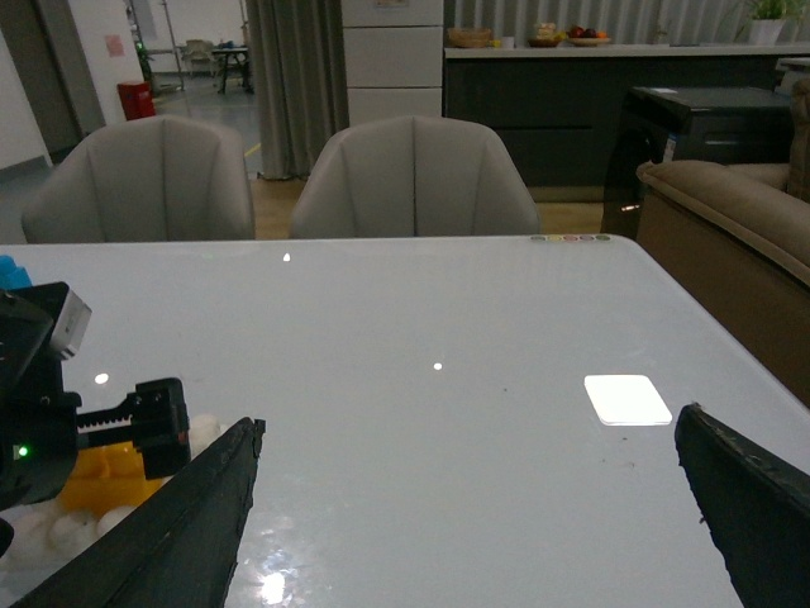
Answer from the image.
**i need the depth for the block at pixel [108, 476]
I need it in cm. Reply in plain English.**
The distance between the lens and the block at pixel [108, 476] is 35.0 cm.

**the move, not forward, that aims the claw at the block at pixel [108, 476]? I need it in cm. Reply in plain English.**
Getting the TCP in line with the block at pixel [108, 476] takes 21.7 cm left and 20.7 cm down.

